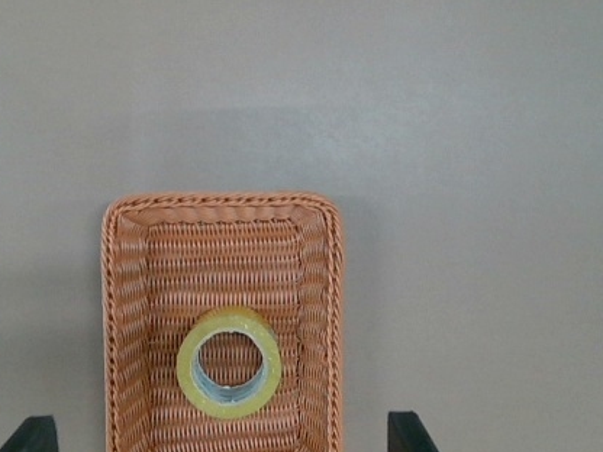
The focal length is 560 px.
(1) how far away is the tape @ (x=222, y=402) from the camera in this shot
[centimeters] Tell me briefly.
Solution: Along the camera's viewing axis, the tape @ (x=222, y=402) is 59.8 centimeters out.
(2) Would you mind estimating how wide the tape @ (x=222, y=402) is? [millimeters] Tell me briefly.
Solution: For the tape @ (x=222, y=402), the width is 108 millimeters.
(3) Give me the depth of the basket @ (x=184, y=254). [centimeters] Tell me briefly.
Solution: From the lens, the basket @ (x=184, y=254) is about 62.7 centimeters away.
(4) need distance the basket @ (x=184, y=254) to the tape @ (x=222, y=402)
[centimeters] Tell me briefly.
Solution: The vector from the basket @ (x=184, y=254) to the tape @ (x=222, y=402) has a length of 16.5 centimeters.
